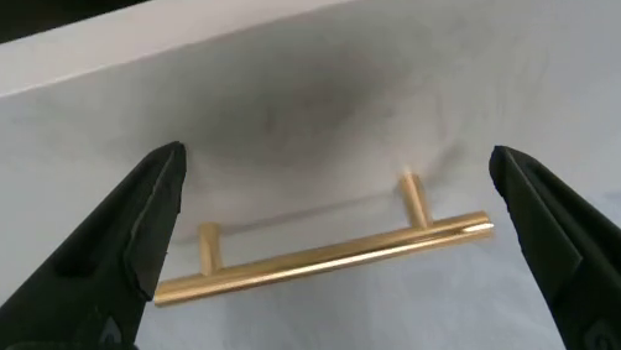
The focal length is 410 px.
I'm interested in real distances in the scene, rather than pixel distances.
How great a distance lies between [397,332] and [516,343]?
0.524 ft

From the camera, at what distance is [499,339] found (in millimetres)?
560

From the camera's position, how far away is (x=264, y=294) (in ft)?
2.13

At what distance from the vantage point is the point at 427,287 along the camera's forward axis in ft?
1.99

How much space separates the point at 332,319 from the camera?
615 millimetres

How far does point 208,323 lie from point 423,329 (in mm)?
334

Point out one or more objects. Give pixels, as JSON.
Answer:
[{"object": "brass handle", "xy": [327, 260]}]

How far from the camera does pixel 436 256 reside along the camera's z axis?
620mm

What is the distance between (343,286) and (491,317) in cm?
21.6

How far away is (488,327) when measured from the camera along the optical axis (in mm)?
569

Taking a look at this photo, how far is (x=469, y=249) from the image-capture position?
0.61m

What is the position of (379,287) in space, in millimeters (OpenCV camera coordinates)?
(104, 172, 620)

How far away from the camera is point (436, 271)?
0.61m

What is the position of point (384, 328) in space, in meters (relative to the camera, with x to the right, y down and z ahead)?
(0.108, 0.225, 0.596)

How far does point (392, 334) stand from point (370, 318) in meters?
0.04
